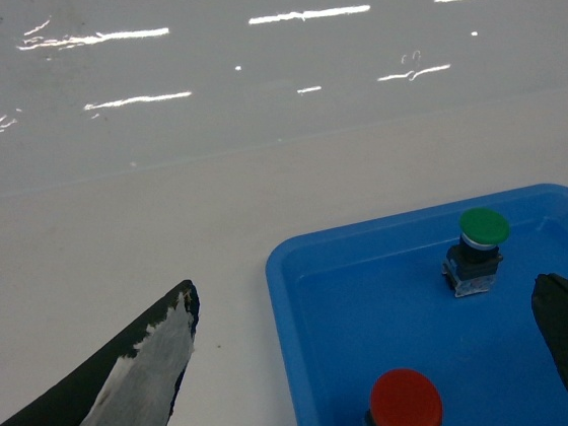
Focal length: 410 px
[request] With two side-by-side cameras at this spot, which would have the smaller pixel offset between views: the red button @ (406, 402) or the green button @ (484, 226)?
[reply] The green button
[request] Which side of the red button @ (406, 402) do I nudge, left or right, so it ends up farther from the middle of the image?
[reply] Left
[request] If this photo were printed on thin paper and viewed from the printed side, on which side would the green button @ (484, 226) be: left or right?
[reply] Right
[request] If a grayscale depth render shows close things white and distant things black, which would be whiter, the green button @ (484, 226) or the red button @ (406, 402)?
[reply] The red button
